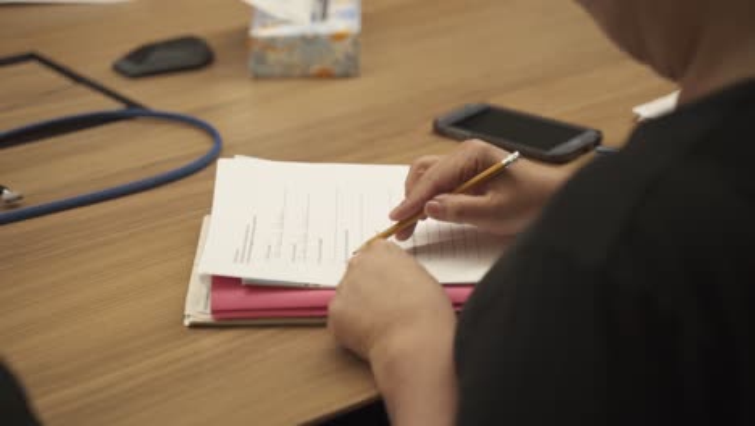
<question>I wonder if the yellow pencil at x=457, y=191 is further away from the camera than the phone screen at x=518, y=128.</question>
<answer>No.</answer>
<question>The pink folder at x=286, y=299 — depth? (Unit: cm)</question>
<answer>119.3 centimeters.</answer>
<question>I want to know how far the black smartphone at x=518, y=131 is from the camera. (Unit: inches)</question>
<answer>57.6 inches.</answer>
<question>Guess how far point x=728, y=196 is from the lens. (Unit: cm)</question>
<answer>90.1 centimeters.</answer>
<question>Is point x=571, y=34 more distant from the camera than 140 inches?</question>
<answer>No.</answer>
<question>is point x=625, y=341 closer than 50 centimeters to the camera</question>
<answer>No.</answer>
